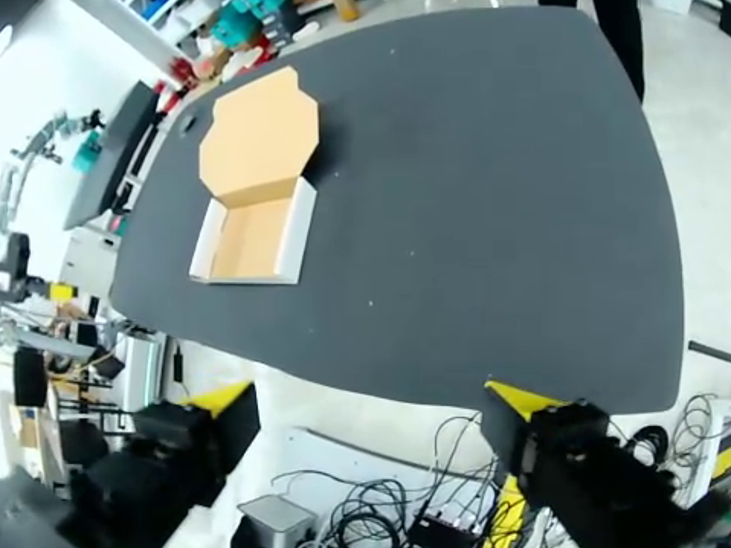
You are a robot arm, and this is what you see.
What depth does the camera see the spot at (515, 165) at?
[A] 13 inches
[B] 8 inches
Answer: A
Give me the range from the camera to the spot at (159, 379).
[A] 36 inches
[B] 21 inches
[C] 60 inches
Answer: C
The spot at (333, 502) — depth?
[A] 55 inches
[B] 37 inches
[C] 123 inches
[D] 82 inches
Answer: B
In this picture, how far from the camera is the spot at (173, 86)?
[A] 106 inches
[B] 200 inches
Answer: A
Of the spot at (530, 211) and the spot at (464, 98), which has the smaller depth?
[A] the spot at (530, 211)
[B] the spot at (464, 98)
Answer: A
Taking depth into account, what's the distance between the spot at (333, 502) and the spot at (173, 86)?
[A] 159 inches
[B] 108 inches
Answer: A
